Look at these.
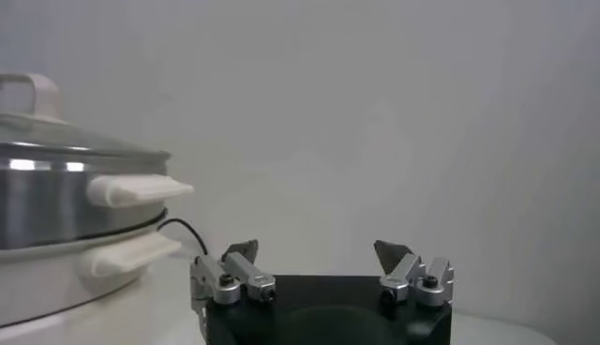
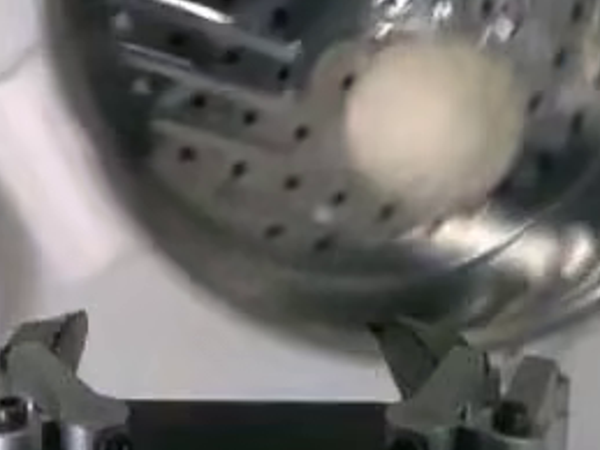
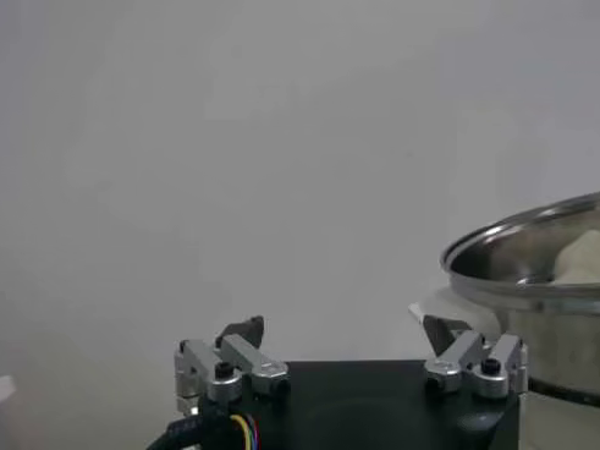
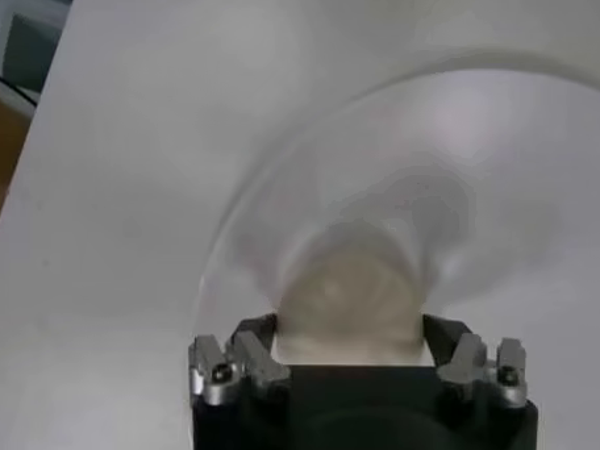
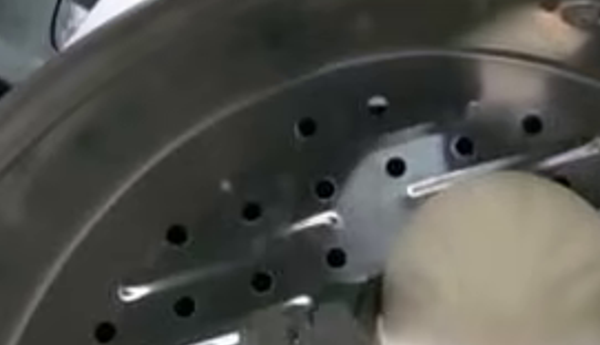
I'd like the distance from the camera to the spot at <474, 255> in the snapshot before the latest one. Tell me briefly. Somewhere near 9.4 inches.
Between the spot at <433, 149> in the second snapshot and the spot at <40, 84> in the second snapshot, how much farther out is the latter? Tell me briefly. My estimate is 4.2 inches.
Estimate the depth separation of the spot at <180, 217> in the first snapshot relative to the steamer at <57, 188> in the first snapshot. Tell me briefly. 16.4 inches farther.
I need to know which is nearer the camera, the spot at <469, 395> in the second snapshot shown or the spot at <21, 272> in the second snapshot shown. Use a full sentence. The spot at <469, 395> in the second snapshot shown is nearer.
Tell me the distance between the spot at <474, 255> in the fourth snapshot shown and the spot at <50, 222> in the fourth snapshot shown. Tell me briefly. It's about 9.7 inches.
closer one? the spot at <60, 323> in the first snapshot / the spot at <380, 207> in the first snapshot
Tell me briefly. The spot at <60, 323> in the first snapshot is closest.
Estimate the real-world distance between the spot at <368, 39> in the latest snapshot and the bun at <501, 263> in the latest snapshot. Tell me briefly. About 3.3 inches apart.
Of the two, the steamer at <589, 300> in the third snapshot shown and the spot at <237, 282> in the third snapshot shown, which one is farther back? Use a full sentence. The spot at <237, 282> in the third snapshot shown sits farther back.
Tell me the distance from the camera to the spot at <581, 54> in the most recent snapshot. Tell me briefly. 8.9 inches.
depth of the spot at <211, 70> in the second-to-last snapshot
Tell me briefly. It's roughly 10.2 inches from the lens.
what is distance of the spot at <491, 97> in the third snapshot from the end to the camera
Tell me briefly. Estimated at 23.7 inches.
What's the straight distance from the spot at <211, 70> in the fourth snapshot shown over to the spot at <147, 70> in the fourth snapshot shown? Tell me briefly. Somewhere around 1.5 inches.
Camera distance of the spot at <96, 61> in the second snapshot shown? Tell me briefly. Close to 10.2 inches.
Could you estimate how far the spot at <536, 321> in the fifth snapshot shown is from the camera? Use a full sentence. The camera is 8.4 inches from the spot at <536, 321> in the fifth snapshot shown.
